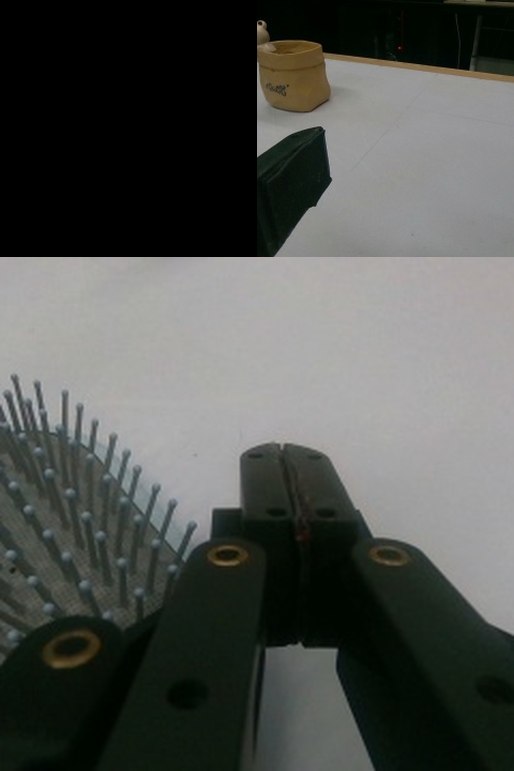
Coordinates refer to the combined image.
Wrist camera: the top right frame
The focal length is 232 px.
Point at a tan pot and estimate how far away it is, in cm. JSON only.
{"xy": [293, 75], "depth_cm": 27.4}
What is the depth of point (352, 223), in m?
0.164
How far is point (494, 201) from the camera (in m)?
0.183
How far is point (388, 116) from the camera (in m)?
0.296
